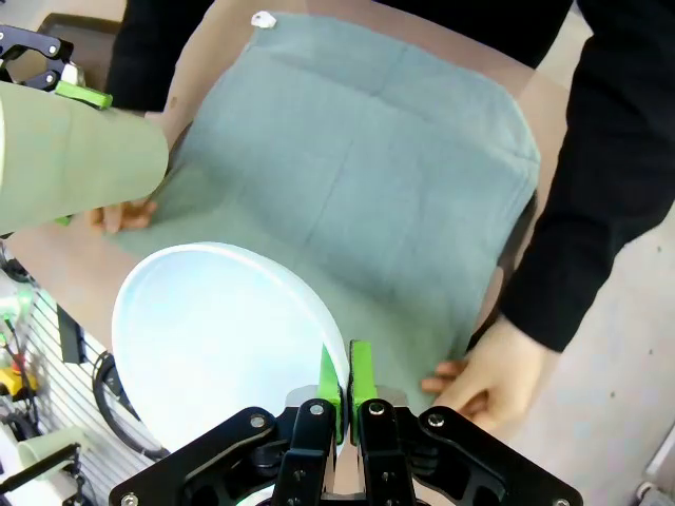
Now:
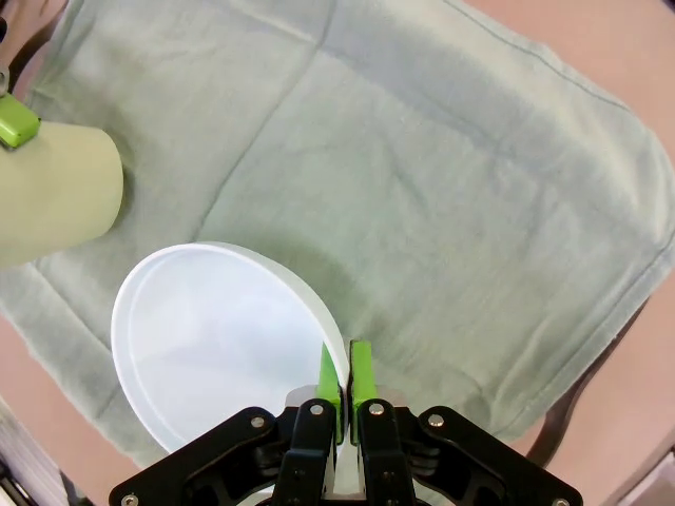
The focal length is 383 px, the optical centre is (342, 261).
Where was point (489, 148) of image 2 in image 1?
[447, 162]
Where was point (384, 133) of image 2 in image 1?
[403, 164]
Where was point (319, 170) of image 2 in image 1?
[378, 183]
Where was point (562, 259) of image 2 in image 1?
[488, 201]
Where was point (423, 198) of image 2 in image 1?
[424, 187]
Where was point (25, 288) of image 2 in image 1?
hidden
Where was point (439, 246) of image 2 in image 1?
[434, 205]
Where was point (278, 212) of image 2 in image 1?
[363, 203]
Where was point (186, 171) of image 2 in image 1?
[313, 192]
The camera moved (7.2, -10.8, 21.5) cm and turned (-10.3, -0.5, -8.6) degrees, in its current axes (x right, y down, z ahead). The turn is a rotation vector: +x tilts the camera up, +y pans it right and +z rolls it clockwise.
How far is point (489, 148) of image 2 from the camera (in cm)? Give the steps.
In image 1: (447, 162)
Lens distortion: too large to triangulate
Estimated depth ~ 15.8 cm
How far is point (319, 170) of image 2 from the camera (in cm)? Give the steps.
In image 1: (378, 183)
Lens distortion: small
Without the rotation = (378, 183) rotated by (10.3, 0.5, 8.6) degrees = (401, 115)
Shift in x = 401 - 319 = 82 px
Pixels from centre = 401 - 342 = 59 px
Depth = (focal length * move right - pixels from centre * move ahead) / shift = (383 * 7.2 - 59 * 21.5) / 82 = (2757.6 - 1268.5) / 82 = 1489.1 / 82 = 18.2 cm
